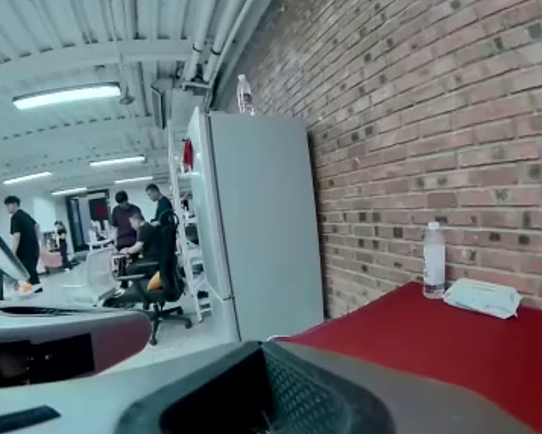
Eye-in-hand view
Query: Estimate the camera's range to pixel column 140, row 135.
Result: Its depth is about 390.2cm.
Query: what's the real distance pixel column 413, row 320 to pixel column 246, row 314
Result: approx 75.0cm
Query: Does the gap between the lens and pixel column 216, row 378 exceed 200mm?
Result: No
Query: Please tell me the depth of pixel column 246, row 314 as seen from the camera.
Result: Close to 103.1cm.
